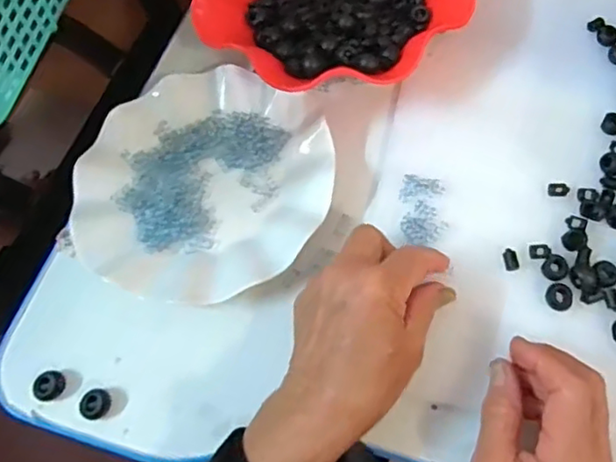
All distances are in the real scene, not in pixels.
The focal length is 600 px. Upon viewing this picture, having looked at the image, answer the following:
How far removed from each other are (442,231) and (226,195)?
16.2cm

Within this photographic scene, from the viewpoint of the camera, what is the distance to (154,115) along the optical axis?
1.578ft

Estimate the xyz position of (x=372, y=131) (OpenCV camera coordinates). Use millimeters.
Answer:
(53, -80, 472)

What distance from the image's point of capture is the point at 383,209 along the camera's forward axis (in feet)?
1.434

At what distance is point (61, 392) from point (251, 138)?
0.207 metres

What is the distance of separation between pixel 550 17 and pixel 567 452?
0.345 metres

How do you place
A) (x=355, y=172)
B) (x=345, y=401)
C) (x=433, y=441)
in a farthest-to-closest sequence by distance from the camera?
(x=355, y=172), (x=433, y=441), (x=345, y=401)

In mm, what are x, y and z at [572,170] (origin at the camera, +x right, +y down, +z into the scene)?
(198, -45, 427)

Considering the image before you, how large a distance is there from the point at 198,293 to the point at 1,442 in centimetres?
97.4

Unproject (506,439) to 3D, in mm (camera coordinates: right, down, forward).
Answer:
(113, 113, 351)

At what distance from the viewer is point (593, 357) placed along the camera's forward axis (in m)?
0.392

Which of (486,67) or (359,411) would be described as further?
(486,67)

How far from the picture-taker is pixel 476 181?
436 mm

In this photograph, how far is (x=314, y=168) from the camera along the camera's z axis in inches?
17.55

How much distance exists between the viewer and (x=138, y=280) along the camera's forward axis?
0.440m

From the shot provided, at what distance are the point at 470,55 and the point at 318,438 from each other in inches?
12.50

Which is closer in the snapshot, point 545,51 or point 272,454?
point 272,454

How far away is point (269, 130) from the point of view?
1.532ft

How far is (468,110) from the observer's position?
1.511ft

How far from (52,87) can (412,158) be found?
1.050 metres

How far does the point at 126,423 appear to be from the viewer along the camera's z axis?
427 millimetres

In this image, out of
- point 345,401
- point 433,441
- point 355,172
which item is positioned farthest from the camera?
point 355,172

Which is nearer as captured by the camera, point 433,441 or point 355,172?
point 433,441
